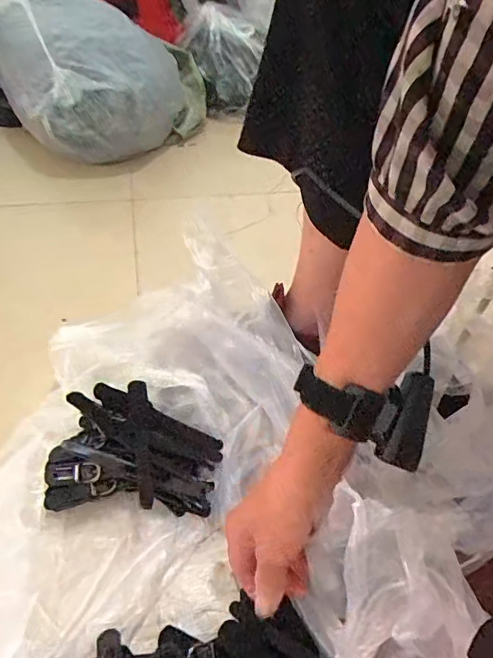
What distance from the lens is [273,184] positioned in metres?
0.78

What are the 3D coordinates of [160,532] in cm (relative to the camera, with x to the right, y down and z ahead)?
(-7.2, 17.3, 41.2)

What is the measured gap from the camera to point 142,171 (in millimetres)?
791

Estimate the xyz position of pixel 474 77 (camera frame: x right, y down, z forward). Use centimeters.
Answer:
(10.8, -11.8, 21.8)

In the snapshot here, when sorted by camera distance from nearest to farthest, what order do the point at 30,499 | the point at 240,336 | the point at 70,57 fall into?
the point at 240,336
the point at 30,499
the point at 70,57

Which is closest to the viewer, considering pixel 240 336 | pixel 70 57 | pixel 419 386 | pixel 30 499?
pixel 419 386

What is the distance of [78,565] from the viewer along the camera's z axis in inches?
15.85

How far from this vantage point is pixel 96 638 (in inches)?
14.10

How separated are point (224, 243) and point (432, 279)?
0.48 meters

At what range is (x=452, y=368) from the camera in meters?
0.47

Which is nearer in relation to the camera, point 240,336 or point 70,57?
point 240,336

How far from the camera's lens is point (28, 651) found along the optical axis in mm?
350

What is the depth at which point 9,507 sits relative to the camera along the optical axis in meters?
0.44

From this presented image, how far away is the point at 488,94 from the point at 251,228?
52.5 cm

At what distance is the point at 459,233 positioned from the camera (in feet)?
0.87

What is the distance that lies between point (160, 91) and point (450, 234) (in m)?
0.67

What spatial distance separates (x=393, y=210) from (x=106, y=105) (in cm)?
58.9

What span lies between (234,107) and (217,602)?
80.0 centimetres

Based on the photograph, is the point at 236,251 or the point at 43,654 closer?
the point at 43,654

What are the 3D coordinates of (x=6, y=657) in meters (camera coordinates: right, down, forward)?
(-0.170, 0.234, 0.352)

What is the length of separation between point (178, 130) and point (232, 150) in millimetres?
102

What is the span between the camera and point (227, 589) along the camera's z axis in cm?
39.9

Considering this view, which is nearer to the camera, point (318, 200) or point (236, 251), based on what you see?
point (318, 200)
